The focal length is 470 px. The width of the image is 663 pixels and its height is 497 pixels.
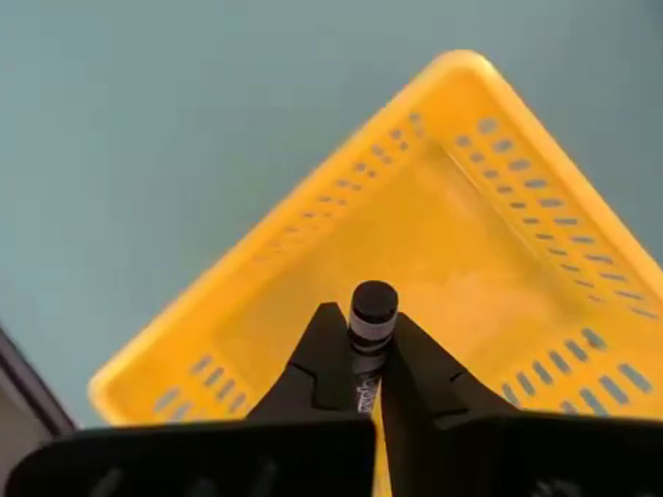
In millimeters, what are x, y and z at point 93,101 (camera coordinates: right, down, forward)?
(-97, -59, 187)

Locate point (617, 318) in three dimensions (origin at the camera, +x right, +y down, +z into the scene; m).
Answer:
(0.093, 0.023, 0.152)

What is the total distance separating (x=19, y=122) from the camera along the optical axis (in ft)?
0.633

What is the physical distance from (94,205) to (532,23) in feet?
0.596

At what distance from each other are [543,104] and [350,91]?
0.067m

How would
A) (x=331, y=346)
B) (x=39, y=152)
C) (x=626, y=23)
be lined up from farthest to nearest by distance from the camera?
(x=39, y=152) → (x=626, y=23) → (x=331, y=346)

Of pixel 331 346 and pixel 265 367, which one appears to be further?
pixel 265 367

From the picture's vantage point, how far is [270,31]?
0.563 feet

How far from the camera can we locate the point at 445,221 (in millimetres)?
171

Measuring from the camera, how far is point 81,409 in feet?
0.707

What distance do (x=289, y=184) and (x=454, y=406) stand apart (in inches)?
5.15

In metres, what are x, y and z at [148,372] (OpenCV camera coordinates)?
(-0.059, 0.039, 0.147)

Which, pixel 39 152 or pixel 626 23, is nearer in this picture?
pixel 626 23

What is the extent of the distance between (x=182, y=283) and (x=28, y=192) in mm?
79

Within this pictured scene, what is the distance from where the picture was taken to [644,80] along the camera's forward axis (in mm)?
155

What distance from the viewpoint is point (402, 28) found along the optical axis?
0.164 meters

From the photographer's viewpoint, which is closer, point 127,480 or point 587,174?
point 127,480

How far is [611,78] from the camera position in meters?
0.157

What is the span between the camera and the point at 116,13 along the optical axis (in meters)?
0.179

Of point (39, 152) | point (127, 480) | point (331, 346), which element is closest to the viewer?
point (127, 480)

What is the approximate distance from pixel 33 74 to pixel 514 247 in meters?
0.202

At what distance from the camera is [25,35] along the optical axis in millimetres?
185
